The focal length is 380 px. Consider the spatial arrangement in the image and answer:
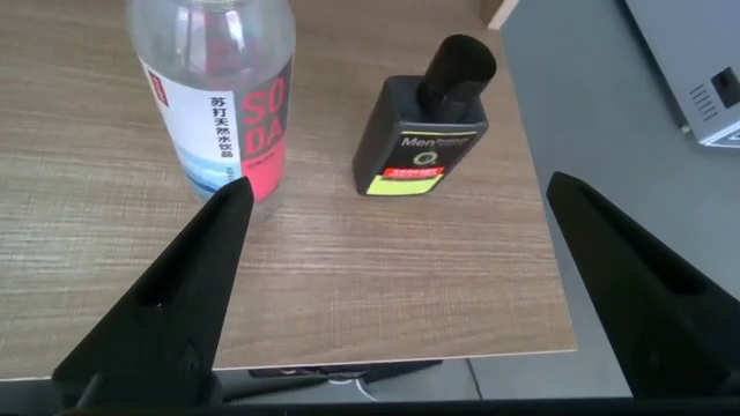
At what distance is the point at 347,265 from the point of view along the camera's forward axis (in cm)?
27.8

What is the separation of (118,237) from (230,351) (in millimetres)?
104

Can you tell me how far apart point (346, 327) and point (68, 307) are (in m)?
0.166

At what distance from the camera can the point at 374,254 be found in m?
0.287

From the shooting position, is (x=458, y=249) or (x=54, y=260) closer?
(x=54, y=260)

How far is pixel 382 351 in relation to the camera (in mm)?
259

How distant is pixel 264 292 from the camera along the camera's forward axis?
0.253 meters

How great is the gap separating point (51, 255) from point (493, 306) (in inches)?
11.88

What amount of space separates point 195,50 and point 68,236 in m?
0.184

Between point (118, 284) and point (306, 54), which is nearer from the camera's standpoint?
point (118, 284)

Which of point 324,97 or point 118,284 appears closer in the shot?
point 118,284

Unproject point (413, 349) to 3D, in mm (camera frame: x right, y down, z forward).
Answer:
(30, 101, 265)

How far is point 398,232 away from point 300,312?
0.319ft

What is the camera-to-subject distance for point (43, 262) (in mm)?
223

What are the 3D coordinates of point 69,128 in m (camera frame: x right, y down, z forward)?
(-0.211, -0.054, 0.261)

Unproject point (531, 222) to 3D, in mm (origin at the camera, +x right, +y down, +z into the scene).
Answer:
(143, 15, 339)

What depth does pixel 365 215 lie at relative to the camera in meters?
0.299

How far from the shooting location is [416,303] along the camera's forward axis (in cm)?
28.1

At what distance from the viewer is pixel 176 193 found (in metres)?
0.265

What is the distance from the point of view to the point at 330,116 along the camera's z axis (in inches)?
12.77

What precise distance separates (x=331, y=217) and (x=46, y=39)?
0.819 feet
